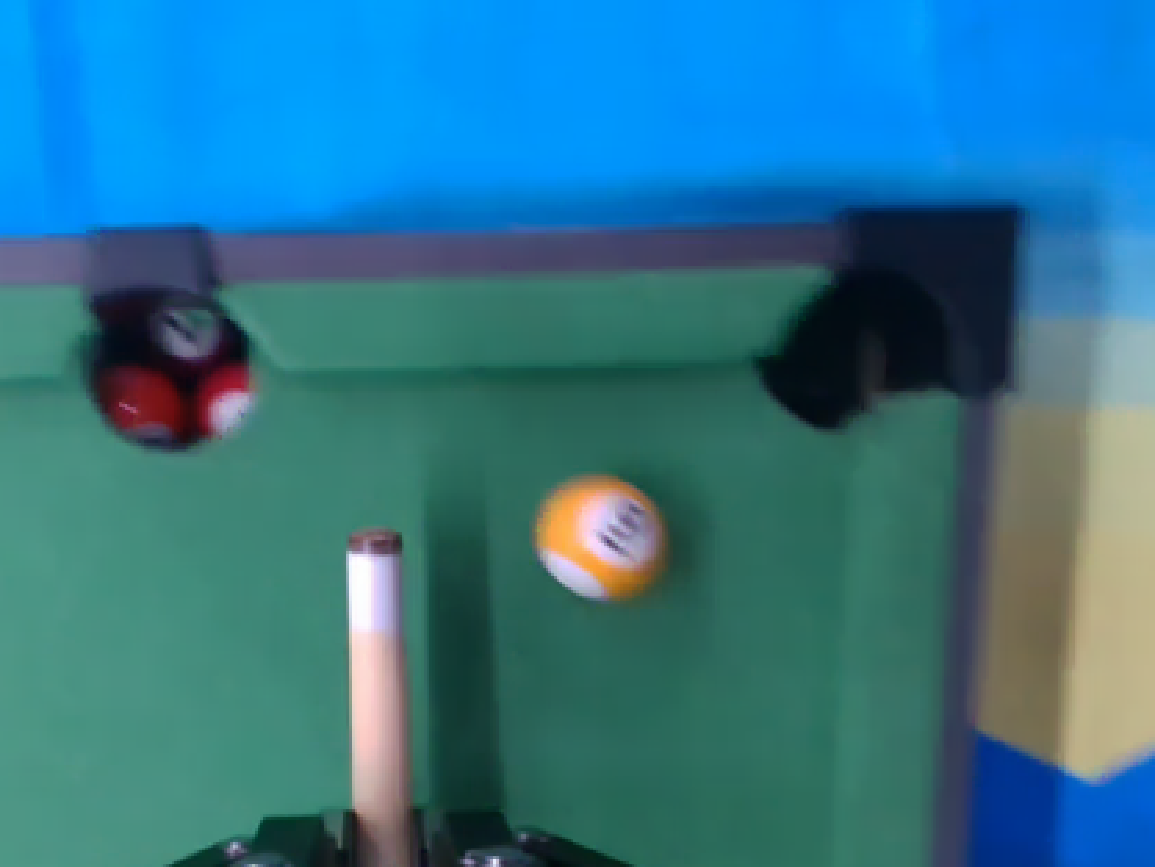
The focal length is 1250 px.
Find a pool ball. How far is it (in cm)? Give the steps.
Location: (602, 535)
Endpoints: (535, 538), (666, 538)
Size in the image = 666 − 535 = 131 px
True size ≈ 2.7 cm
Distance from the camera = focal length × true size ÷ size in the image = 1250 × 2.7 ÷ 131 = 25.8 cm
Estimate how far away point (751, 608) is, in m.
0.284
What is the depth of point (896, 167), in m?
0.324
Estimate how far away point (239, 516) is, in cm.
27.7
